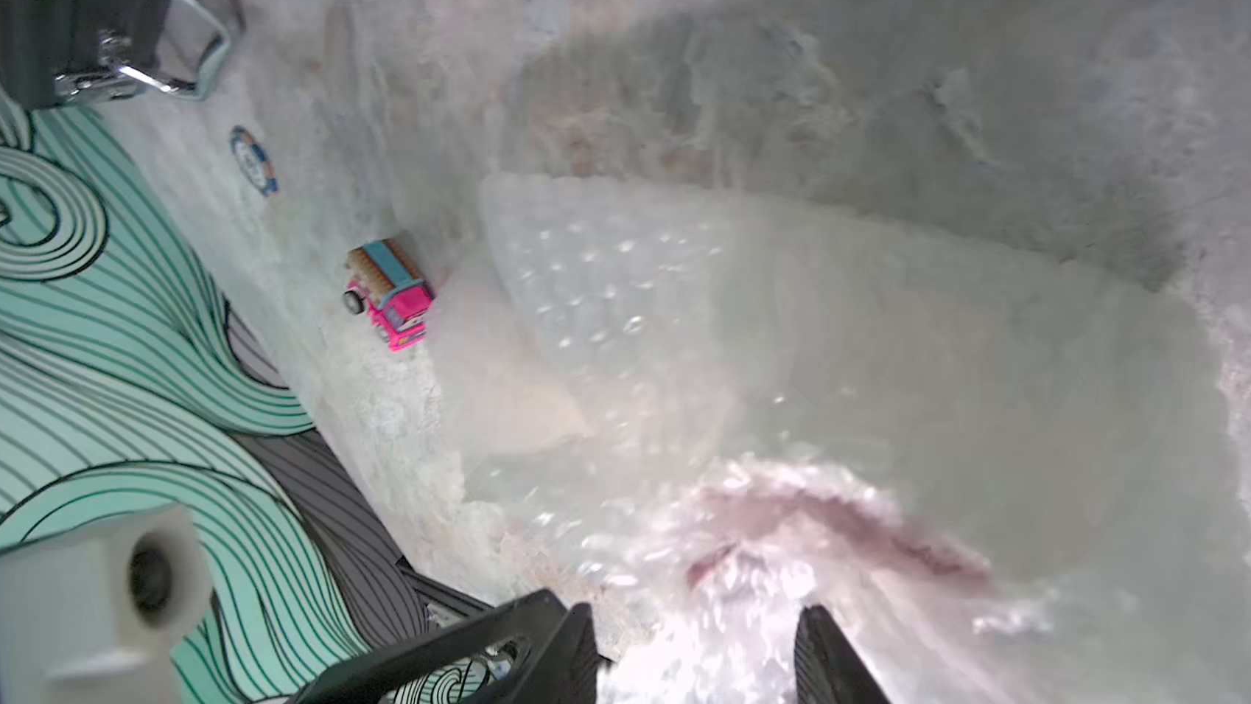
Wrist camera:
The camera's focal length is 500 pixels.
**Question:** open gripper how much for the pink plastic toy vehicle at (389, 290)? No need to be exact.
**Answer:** 3 centimeters

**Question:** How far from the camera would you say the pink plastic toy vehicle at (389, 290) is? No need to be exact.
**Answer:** 27 centimeters

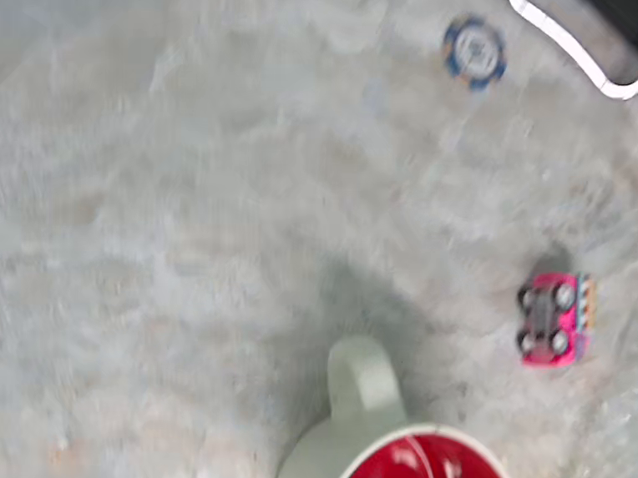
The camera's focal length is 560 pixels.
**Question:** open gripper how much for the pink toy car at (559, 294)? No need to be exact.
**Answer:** 3 centimeters

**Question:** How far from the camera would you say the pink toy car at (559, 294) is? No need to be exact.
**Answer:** 30 centimeters

